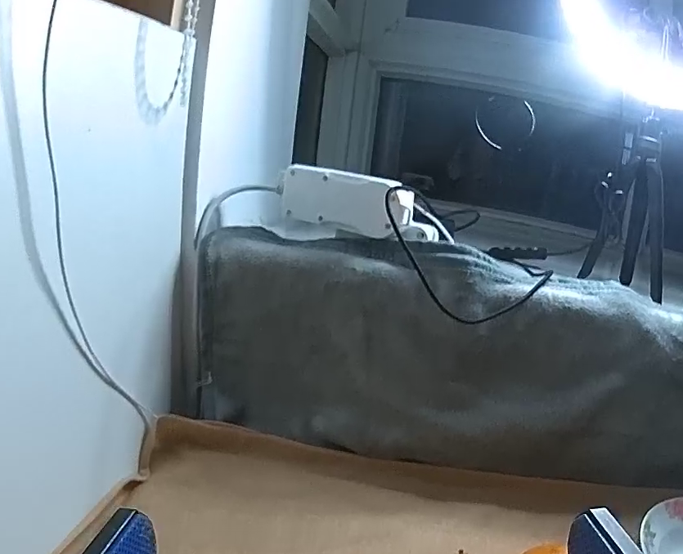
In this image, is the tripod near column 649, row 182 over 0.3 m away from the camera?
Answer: yes
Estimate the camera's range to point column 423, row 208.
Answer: 0.487 m.
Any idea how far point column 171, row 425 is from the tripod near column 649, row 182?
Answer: Straight line: 0.546 m.
